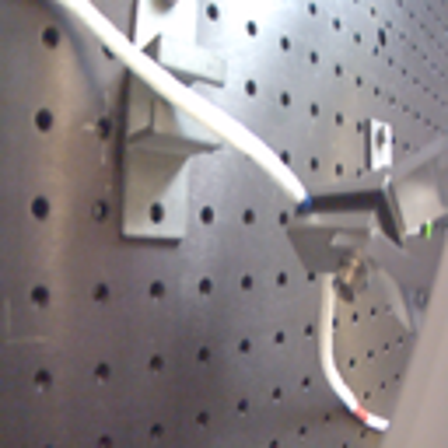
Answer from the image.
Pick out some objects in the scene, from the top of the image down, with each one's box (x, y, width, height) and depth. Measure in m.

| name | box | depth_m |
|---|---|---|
| white cable | [52, 0, 260, 203] | 0.118 |
| gray metal bracket | [122, 0, 102, 242] | 0.132 |
| small metal plate | [368, 119, 24, 53] | 0.249 |

